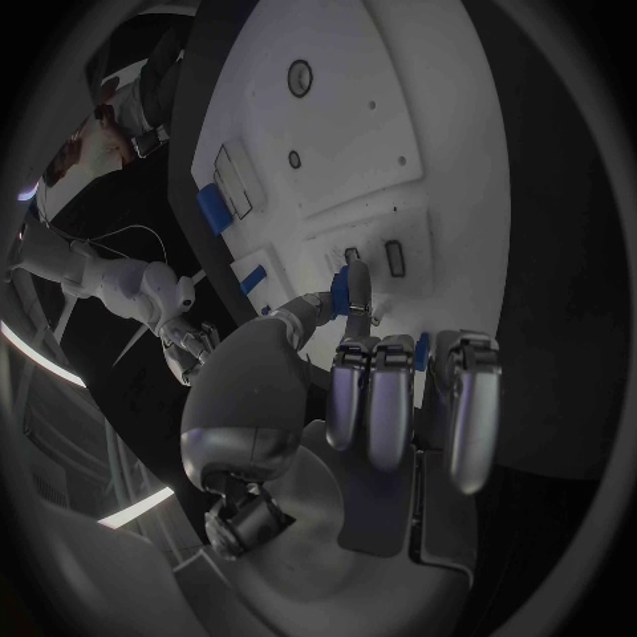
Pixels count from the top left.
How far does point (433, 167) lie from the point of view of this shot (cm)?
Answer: approximately 7.7 cm
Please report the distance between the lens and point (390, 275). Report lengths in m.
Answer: approximately 0.130 m
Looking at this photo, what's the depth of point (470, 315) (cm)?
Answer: approximately 10.8 cm
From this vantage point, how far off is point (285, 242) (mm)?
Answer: approximately 197 mm
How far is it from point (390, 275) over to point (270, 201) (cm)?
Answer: approximately 14.0 cm
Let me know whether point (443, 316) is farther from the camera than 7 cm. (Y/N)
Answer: Y
